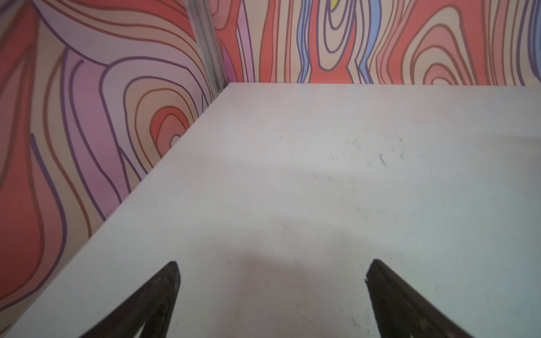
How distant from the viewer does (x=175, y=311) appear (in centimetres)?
15.3

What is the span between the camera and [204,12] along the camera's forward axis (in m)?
0.40

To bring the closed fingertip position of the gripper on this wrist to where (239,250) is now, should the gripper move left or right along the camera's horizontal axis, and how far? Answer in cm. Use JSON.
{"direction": "left", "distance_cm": 3.1}

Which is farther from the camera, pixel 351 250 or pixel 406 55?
pixel 406 55

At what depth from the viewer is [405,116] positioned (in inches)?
11.55

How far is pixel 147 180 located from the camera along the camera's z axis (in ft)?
0.85

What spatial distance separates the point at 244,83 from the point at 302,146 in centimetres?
26.4

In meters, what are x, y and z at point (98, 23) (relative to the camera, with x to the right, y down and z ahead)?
(-0.228, -0.174, 0.246)

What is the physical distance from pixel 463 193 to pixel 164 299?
27.0 centimetres

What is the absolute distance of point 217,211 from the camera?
0.21m

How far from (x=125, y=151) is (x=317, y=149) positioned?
29.8cm

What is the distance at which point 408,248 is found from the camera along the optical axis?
165 millimetres

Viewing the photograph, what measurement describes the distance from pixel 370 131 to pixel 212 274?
263 millimetres

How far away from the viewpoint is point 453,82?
1.213ft

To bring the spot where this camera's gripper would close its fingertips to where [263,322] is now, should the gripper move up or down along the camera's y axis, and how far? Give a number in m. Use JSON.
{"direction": "down", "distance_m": 0.059}

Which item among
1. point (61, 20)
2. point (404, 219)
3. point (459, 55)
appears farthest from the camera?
point (459, 55)

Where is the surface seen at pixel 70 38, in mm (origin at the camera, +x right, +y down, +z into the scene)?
(-238, -140, 223)

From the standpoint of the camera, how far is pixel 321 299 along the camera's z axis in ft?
0.48

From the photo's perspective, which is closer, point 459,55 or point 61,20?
point 61,20

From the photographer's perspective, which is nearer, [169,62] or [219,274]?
[219,274]

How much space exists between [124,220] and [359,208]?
26.3 centimetres

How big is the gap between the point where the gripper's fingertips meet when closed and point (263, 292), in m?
0.08

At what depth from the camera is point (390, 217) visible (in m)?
0.19

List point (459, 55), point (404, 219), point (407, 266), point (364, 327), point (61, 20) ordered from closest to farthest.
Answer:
1. point (364, 327)
2. point (407, 266)
3. point (404, 219)
4. point (61, 20)
5. point (459, 55)

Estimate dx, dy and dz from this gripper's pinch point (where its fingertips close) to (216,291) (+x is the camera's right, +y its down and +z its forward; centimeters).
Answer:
(-4.6, 4.8, 6.5)

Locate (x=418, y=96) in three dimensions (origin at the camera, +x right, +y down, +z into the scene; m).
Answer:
(0.254, -0.114, 0.329)

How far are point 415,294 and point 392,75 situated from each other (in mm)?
434
